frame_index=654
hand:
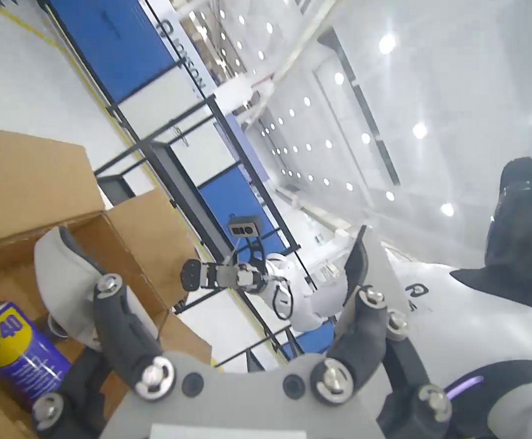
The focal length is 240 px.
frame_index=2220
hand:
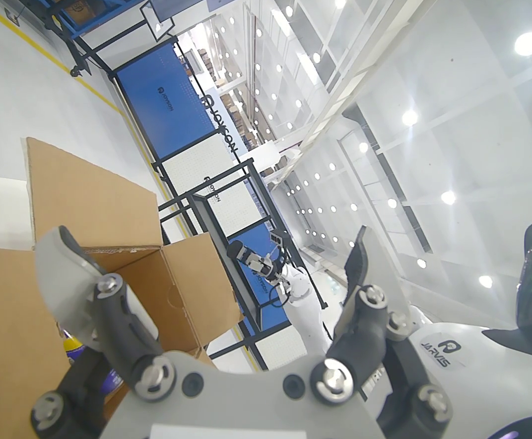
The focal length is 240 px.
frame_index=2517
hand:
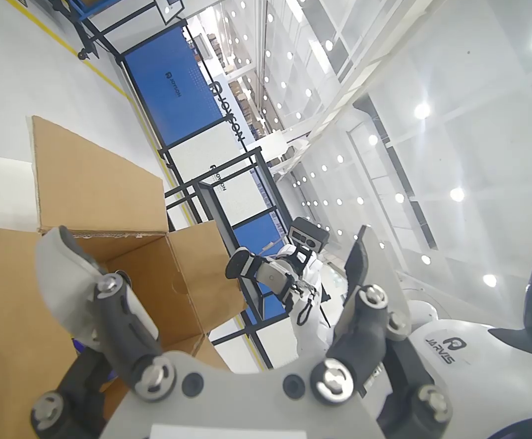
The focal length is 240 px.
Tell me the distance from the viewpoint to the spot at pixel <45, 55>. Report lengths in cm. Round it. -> 154 centimeters.
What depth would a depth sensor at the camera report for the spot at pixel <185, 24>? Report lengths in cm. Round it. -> 299 centimeters.
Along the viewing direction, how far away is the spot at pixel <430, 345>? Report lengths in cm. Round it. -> 44 centimeters.
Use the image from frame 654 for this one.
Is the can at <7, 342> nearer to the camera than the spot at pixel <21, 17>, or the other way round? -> The can at <7, 342>.
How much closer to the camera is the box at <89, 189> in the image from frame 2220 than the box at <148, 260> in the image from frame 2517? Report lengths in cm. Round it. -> 19 centimeters.
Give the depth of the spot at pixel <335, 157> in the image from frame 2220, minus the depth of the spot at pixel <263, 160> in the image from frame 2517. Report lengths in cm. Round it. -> 596 centimeters.
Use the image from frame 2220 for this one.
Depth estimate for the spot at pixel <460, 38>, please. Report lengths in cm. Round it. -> 365 centimeters.
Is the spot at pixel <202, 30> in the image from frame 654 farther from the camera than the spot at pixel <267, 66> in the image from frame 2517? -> No.
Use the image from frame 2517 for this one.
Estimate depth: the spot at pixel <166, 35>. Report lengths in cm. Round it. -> 301 centimeters.
